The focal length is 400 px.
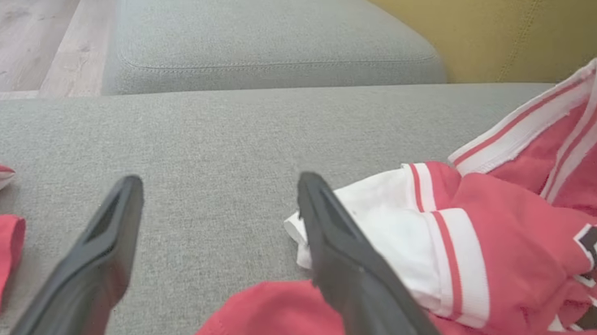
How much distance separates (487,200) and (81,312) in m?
0.210

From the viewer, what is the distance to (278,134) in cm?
34.3

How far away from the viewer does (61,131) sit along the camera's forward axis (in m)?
0.311

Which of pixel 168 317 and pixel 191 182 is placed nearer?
pixel 168 317

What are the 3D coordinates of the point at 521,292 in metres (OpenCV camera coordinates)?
(0.093, 0.053, 0.189)

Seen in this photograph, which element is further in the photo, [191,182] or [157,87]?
[157,87]

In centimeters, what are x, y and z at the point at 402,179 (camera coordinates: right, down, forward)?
(6.9, 0.8, 29.0)

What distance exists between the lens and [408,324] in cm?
6.8

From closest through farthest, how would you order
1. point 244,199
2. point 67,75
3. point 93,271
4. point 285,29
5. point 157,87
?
point 93,271, point 244,199, point 157,87, point 285,29, point 67,75

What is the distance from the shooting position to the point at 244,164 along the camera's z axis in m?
0.299

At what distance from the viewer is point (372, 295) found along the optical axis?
0.241 feet

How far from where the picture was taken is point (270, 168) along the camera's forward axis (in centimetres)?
30.0

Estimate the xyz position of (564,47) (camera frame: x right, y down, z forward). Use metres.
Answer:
(0.397, -0.183, 0.669)

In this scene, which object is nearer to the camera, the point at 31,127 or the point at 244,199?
the point at 244,199

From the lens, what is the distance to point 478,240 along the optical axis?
0.657ft

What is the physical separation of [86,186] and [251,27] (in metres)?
0.452

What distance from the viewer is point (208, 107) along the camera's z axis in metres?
0.382

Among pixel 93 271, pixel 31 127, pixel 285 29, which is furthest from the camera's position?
pixel 285 29

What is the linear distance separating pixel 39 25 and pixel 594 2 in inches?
69.96

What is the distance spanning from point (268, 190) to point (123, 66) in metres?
0.390

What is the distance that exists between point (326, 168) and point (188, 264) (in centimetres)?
13.2

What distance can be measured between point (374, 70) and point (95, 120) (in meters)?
0.443

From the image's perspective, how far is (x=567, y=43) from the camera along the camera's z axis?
665mm
